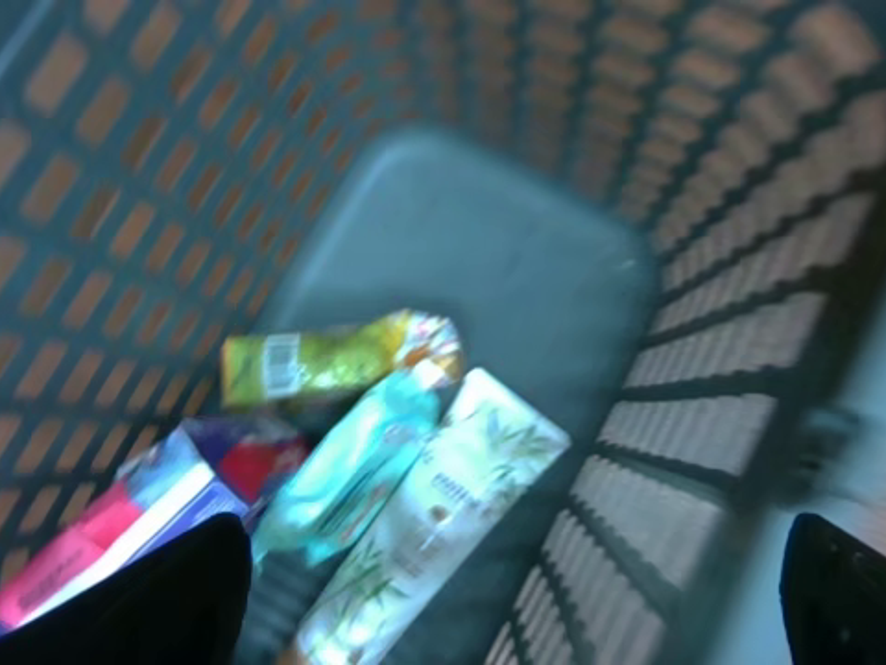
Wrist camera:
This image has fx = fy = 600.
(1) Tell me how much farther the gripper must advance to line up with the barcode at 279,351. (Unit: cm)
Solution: 23.7 cm.
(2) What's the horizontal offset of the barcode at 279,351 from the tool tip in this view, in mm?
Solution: Left: 132 mm.
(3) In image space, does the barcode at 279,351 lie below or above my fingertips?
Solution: Above.
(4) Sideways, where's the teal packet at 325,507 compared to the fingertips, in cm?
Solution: Left: 9.7 cm.
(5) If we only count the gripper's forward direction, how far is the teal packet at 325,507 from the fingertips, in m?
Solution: 0.178 m.
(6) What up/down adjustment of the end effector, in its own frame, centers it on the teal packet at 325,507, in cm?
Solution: Down: 15.3 cm.
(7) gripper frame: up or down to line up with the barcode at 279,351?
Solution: Down.
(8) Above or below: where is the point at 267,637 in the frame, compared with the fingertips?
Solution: Below.
